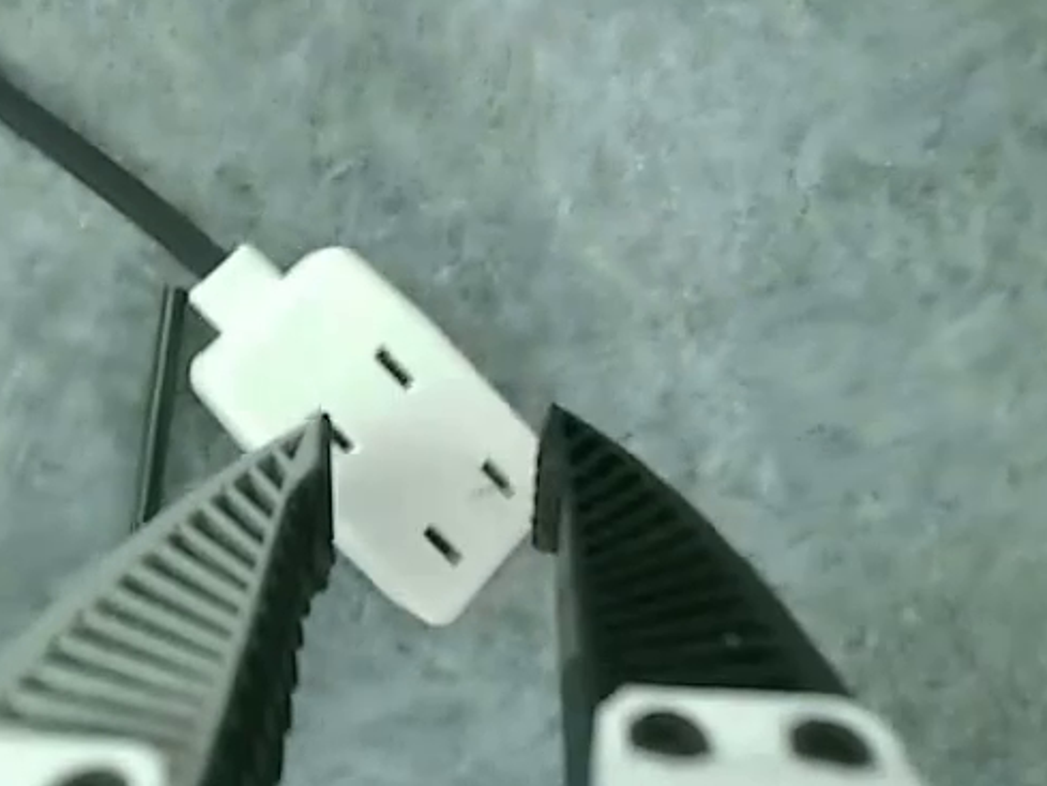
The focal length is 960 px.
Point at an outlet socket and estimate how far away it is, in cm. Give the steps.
Pixel: (337, 345)
Endpoints: (224, 264), (504, 560)
Size in the image = sqrt((504 - 224)^2 + (560 - 264)^2) = 407 px
True size ≈ 5.7 cm
Depth = focal length * true size / size in the image = 960 * 5.7 / 407 = 13.4 cm
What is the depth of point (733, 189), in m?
0.177
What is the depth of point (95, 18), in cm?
14.1
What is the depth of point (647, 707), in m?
0.072
